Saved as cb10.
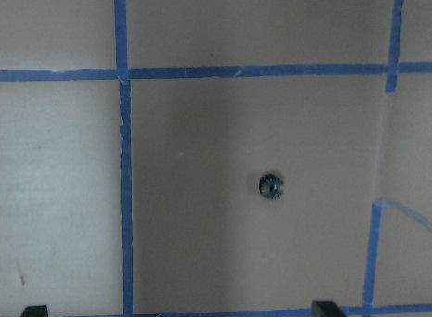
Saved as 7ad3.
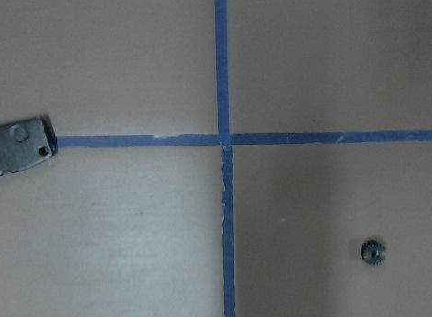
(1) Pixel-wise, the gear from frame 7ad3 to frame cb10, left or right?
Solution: left
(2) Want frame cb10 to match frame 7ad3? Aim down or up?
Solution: up
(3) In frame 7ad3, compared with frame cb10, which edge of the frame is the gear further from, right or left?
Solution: left
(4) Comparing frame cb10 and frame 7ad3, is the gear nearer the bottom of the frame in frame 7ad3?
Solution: yes
